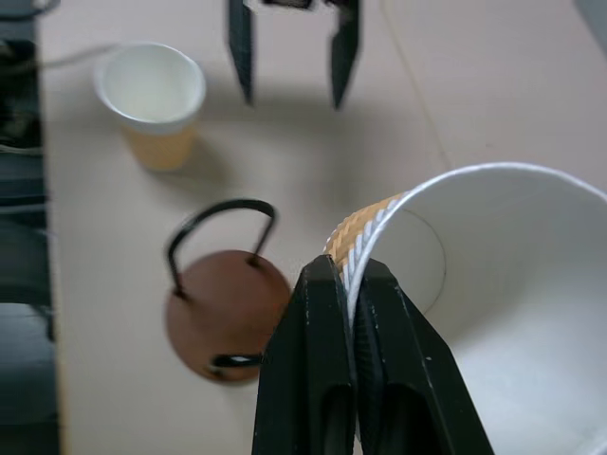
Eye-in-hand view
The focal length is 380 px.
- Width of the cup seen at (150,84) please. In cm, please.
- 7.3 cm wide.
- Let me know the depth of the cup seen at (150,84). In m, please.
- 0.313 m from the camera.
